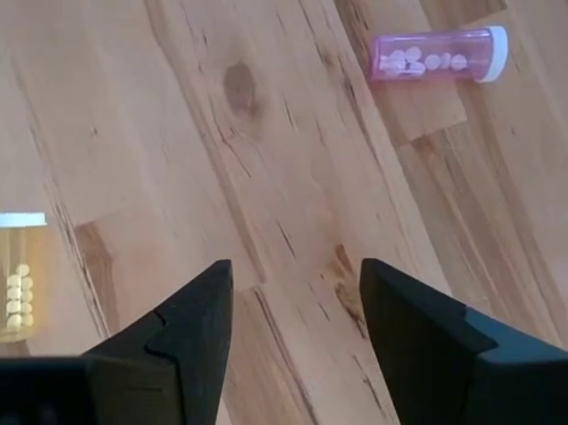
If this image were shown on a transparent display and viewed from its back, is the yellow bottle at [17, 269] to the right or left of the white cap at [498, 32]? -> right
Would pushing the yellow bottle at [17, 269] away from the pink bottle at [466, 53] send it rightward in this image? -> no
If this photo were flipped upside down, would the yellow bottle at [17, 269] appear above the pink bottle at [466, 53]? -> yes
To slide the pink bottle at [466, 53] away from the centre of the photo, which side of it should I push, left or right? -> left
